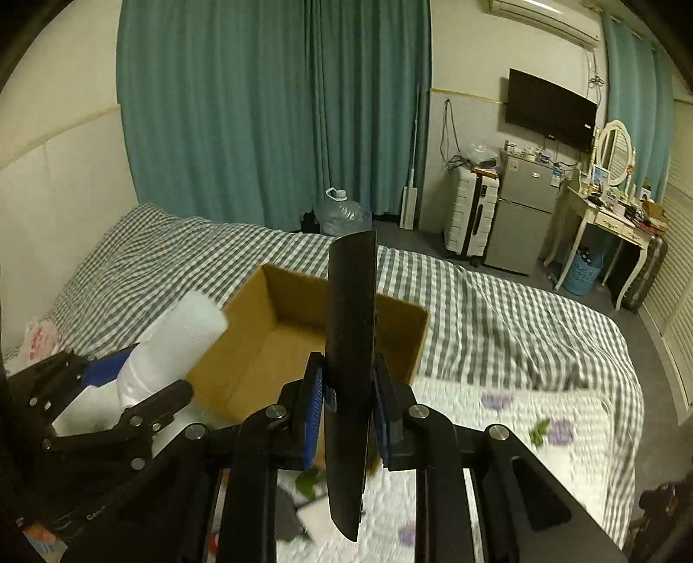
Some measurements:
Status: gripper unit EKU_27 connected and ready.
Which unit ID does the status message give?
EKU_27
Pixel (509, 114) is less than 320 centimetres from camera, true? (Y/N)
Y.
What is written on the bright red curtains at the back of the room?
The curtains at the back are teal green, not red, and no writing is visible on them.
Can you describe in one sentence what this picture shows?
Black gripper arms hold a long, dark, flat object upright over a bed with checkered bedding and an open cardboard box, in a room with curtains, a suitcase, a small fridge and a vanity table.
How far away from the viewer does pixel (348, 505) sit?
9.7 centimetres.
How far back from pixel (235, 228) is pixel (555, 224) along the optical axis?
89.8 centimetres.
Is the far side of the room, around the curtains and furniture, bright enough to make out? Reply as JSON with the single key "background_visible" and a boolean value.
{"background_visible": true}
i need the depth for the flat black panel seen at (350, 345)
9.7 centimetres.
